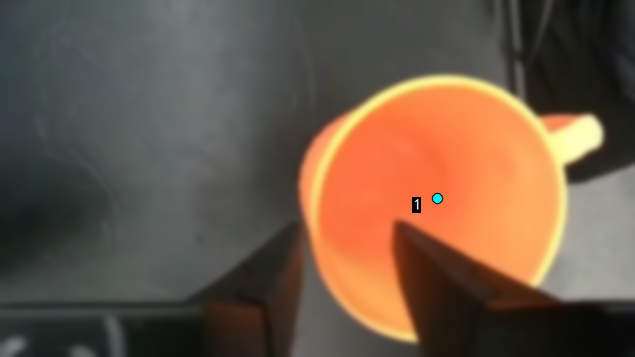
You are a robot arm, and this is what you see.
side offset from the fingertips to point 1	4.7 cm to the right.
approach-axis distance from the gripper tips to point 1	4.7 cm.
